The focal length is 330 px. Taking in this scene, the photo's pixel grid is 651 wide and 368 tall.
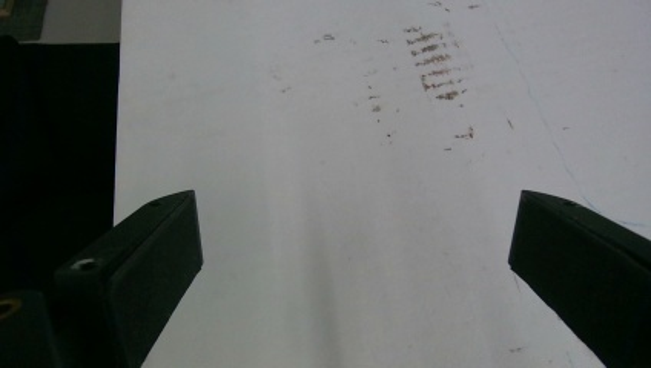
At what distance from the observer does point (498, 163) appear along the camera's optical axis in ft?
0.735

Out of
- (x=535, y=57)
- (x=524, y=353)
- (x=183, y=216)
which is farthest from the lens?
(x=535, y=57)

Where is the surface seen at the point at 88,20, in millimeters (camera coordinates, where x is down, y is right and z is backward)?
(-559, -803, -1126)

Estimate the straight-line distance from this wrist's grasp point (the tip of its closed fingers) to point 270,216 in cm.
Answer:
10.9

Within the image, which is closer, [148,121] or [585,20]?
[148,121]

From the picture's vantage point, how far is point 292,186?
219 millimetres

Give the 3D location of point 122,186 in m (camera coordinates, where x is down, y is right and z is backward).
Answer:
(0.001, -0.133, -0.219)

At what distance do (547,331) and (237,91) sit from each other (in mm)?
250

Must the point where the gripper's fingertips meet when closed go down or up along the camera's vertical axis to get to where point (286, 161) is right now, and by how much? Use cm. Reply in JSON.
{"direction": "up", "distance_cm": 2.4}

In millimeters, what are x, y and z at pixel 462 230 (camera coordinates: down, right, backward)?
(29, 87, -208)

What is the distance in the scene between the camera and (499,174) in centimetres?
22.1

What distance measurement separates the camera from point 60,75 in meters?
0.369

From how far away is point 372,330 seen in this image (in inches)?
7.39

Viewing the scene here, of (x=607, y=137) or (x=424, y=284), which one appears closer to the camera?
(x=424, y=284)

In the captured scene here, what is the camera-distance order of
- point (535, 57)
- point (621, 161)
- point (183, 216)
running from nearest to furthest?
point (183, 216), point (621, 161), point (535, 57)

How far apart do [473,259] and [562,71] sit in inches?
6.56

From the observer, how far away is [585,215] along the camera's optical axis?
0.257 ft

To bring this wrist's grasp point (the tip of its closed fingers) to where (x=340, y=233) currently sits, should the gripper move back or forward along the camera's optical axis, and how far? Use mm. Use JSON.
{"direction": "forward", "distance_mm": 95}

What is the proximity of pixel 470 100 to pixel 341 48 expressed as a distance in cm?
10.4

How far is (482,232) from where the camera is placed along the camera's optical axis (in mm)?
208

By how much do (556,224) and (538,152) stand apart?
175mm

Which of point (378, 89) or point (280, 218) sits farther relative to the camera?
point (378, 89)

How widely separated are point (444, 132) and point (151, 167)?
0.202 meters

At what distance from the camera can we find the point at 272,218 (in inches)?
8.31

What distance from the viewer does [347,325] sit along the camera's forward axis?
7.42 inches

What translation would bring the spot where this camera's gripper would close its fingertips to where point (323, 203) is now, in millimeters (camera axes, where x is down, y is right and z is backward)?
(4, -10, -102)

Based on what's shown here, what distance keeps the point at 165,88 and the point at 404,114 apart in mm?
177
